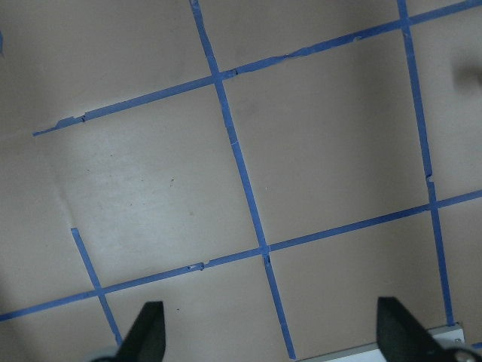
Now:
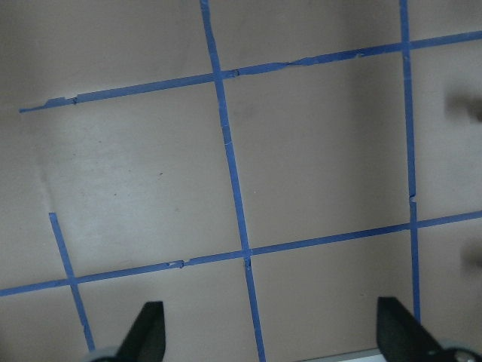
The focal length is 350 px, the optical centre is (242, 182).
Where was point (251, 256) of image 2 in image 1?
[270, 253]
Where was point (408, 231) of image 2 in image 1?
[428, 212]
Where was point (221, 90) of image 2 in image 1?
[222, 91]
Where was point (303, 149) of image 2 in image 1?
[310, 141]
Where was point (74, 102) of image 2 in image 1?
[83, 120]
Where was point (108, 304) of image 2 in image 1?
[136, 311]
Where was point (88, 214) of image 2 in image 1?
[107, 226]
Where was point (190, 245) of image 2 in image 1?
[208, 247]
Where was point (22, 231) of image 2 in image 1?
[48, 248]
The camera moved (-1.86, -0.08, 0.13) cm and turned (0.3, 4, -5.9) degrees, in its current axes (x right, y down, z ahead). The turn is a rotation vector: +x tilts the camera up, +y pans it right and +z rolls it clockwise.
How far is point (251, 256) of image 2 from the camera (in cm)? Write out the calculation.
Same point in image 1: (270, 253)
Lens distortion: small
Without the rotation = (270, 253) rotated by (-0.3, -4, 5.9) degrees = (238, 256)
Parallax in x = 238 - 251 = -13 px
Pixels from centre = 238 - 242 = -4 px
Depth = (focal length * move right - pixels from centre * move ahead) / parallax = (350 * (-1.86) - (-4) * 0.13) / (-13) = (-651 - (-0.52)) / (-13) = -650.48 / (-13) = 50.0 cm
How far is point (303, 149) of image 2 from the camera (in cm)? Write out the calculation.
Same point in image 1: (310, 141)
Lens distortion: small
Without the rotation = (310, 141) rotated by (-0.3, -4, 5.9) degrees = (289, 149)
Parallax in x = 289 - 303 = -14 px
Pixels from centre = 289 - 242 = 47 px
Depth = (focal length * move right - pixels from centre * move ahead) / parallax = (350 * (-1.86) - 47 * 0.13) / (-14) = (-651 - 6.11) / (-14) = -657.11 / (-14) = 46.9 cm
